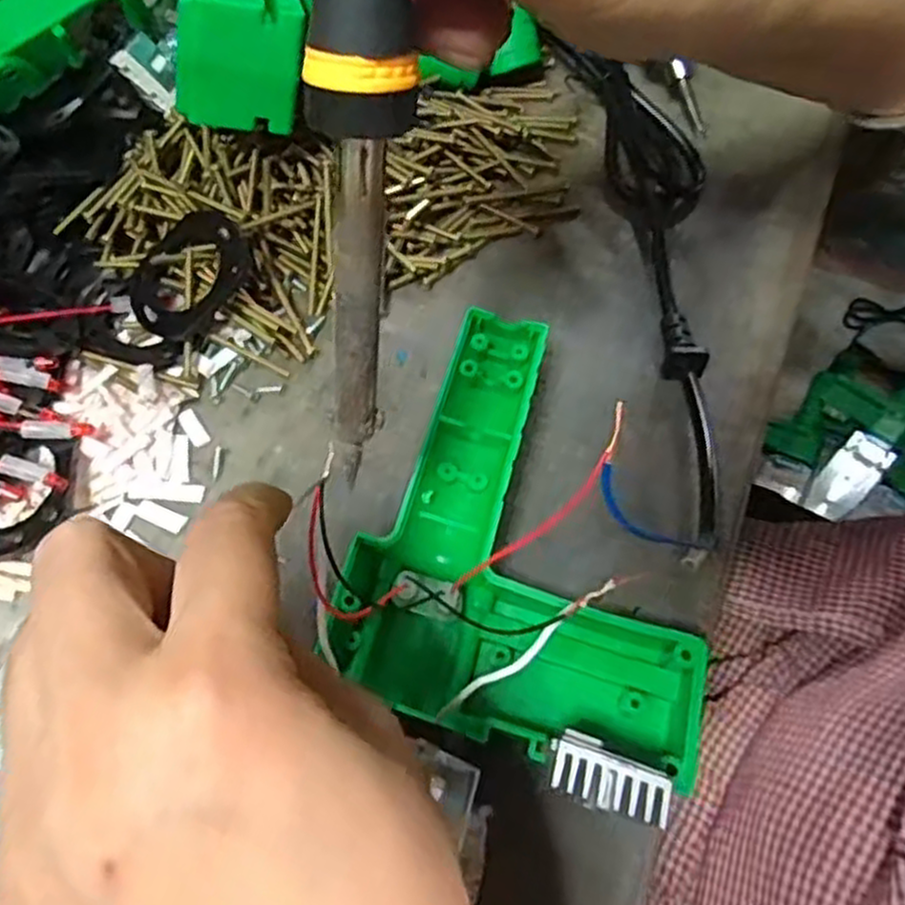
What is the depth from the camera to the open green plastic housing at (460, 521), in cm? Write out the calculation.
Edge pixels: (546, 326), (441, 726)
True size parallel to the image plane ≈ 14.9 cm
Size in the image = √((546 − 441)² + (726 − 326)²) = 414 px
Focal length ≈ 760 px
Depth = focal length × true size ÷ size in the image = 760 × 14.9 ÷ 414 = 27.4 cm
